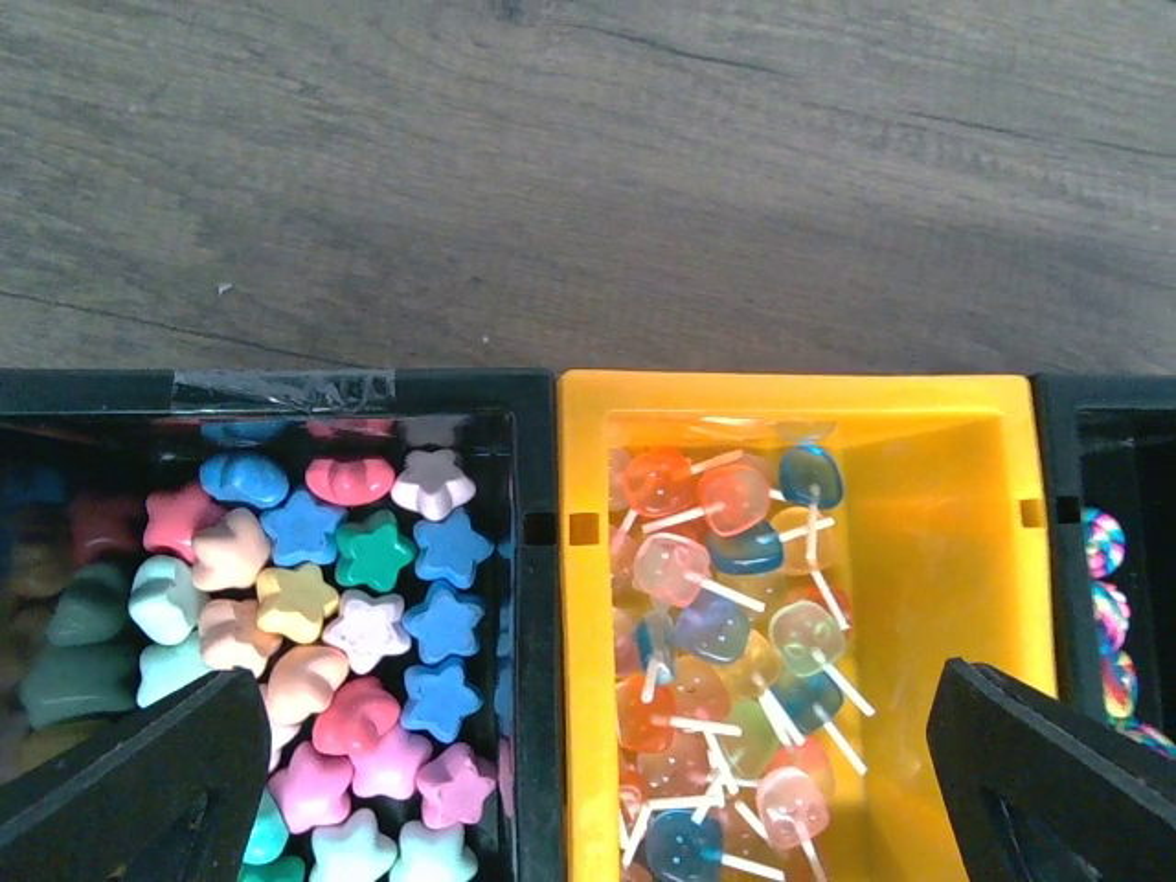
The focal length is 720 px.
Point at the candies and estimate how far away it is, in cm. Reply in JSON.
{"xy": [350, 607], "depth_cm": 20.3}
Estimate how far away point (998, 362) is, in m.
0.267
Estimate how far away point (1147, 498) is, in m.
0.267
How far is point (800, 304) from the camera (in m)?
0.255
